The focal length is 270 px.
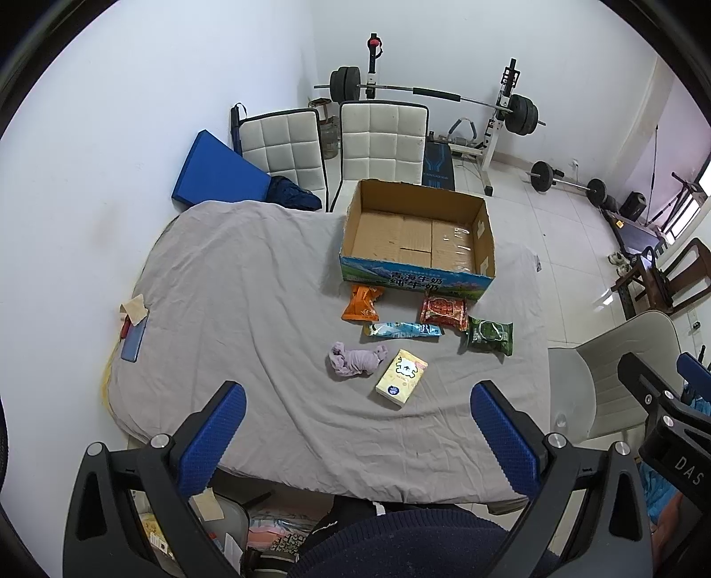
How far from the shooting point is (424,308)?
588 mm

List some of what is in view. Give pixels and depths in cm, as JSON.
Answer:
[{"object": "red packet", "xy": [444, 312], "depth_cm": 58.0}, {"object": "long blue packet", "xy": [402, 330], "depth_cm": 57.5}, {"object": "yellow tissue pack", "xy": [401, 378], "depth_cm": 49.7}, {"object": "crumpled purple cloth", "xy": [355, 360], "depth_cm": 54.3}, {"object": "blue cushion", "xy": [218, 174], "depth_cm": 86.6}, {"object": "grey-clothed table", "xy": [249, 311], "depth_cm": 60.9}]

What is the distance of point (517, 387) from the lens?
0.513 metres

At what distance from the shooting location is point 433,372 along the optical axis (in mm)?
540

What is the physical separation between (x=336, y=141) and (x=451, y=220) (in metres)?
1.752

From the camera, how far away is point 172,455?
0.211ft

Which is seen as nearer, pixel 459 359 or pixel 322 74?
pixel 459 359

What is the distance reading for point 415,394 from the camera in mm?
520

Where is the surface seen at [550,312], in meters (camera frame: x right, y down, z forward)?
(1.195, 0.069, 1.381)

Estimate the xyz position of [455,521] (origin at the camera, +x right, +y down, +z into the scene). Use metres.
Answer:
(0.129, 0.289, 0.254)

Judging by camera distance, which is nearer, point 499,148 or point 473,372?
point 473,372

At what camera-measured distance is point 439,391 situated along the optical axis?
1.710 ft

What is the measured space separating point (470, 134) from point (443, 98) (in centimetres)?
55.8

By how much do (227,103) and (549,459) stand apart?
135.3cm

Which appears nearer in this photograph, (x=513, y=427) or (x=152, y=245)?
(x=513, y=427)

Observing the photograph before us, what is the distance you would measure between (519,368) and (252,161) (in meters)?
1.307

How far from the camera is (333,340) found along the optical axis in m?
0.577

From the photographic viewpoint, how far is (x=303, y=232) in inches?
28.13
